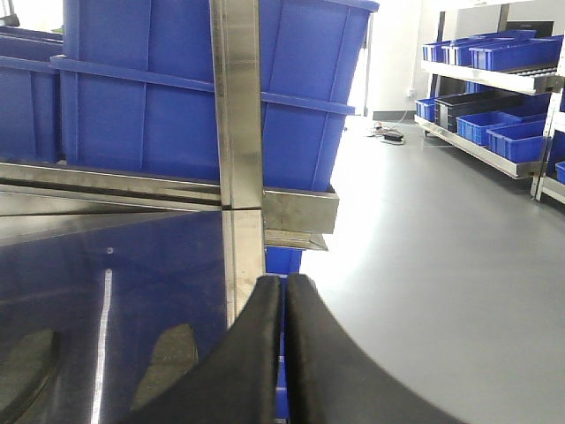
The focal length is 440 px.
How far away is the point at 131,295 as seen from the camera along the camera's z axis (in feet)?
1.441

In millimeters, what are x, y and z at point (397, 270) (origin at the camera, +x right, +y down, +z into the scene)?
(564, 350, 2157)

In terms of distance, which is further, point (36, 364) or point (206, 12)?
point (206, 12)

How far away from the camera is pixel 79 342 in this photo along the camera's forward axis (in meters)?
0.373

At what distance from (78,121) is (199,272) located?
14.61 inches

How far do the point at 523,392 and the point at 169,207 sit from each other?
4.499 ft

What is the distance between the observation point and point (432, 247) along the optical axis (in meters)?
2.361

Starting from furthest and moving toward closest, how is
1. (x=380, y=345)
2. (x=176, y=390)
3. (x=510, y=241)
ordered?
(x=510, y=241)
(x=380, y=345)
(x=176, y=390)

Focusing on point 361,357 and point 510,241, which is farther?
point 510,241

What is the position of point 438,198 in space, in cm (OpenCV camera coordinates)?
(106.2, -0.7, 300.4)

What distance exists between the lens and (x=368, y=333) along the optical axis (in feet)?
5.660

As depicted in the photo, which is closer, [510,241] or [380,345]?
[380,345]

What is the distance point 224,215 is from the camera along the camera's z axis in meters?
0.637

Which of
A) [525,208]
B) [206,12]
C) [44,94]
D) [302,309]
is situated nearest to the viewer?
[302,309]

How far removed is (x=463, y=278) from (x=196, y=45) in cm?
183.0

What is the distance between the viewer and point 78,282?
18.32 inches

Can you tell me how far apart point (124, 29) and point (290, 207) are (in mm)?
370

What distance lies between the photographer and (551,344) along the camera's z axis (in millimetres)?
1655

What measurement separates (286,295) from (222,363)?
3.6 centimetres

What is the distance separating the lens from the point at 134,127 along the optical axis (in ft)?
2.306

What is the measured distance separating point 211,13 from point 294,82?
17.8 cm

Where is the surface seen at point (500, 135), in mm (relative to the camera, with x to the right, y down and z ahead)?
(1575, -461, 3191)

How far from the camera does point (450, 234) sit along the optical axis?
8.245 ft
